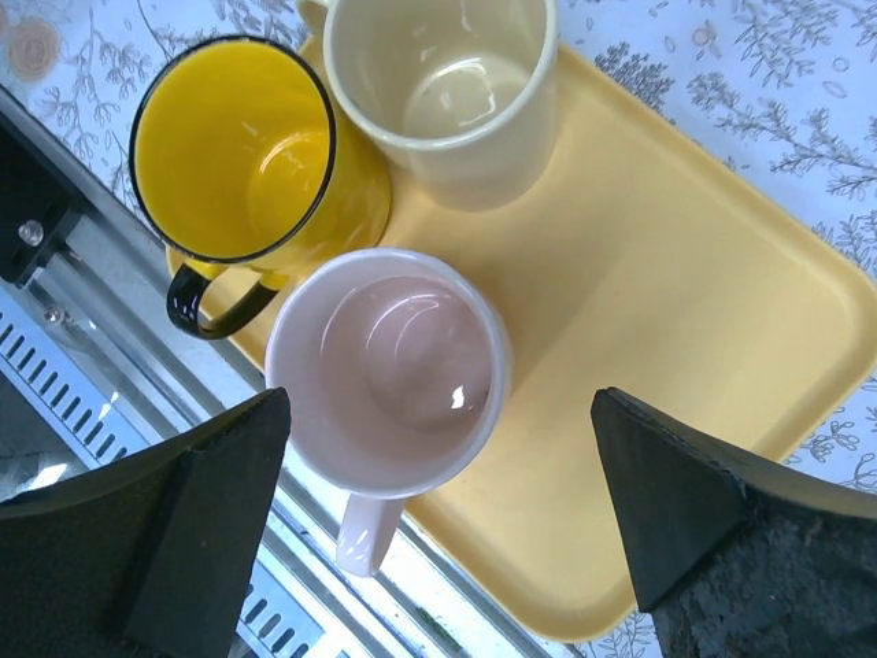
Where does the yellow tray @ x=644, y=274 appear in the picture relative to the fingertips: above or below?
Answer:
Above.
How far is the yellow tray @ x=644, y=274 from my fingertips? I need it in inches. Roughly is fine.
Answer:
6
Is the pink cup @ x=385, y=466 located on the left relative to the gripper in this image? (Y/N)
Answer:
Y.
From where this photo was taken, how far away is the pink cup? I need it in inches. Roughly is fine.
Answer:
8
